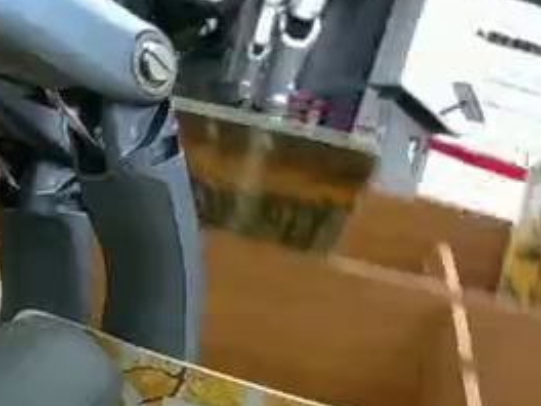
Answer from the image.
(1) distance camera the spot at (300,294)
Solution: ~22.4 centimetres.
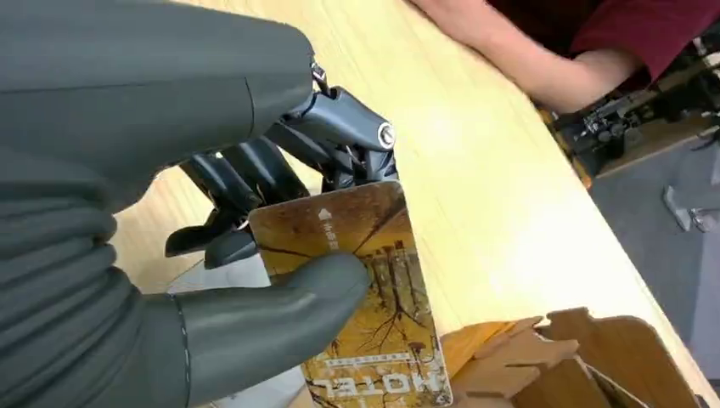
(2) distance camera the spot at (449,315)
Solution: ~28.4 centimetres.
